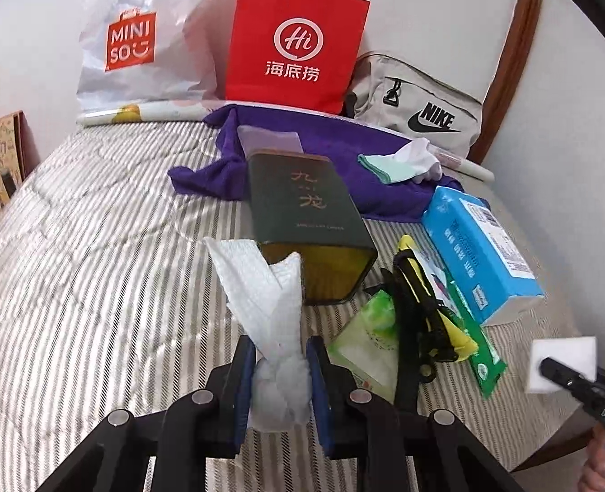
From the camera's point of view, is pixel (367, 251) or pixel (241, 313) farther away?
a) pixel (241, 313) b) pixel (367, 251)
b)
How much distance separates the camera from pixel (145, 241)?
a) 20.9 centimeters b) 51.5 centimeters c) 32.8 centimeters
a)
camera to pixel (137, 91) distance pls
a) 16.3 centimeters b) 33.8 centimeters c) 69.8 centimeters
b)
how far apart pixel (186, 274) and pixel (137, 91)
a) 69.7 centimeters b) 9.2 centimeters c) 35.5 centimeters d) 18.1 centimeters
c)
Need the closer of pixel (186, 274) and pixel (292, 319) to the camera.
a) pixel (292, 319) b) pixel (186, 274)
a)
